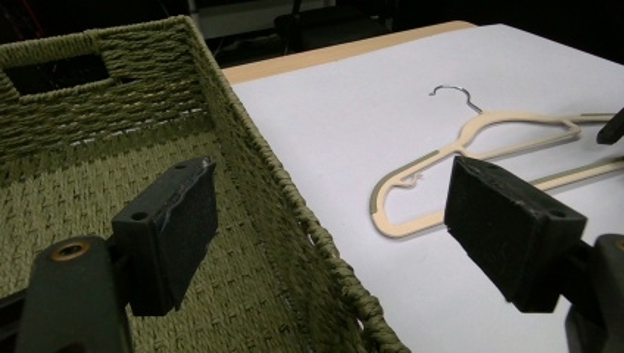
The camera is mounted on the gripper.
### How far off is the spot at <228, 244> from whoever took this picture? Reply in plain English.
Maybe 25.9 centimeters.

### the spot at <492, 147> or the spot at <255, 58> nearer to camera
Reply in plain English.
The closer one is the spot at <492, 147>.

### the spot at <122, 172> further from lens than the spot at <342, 74>
No.

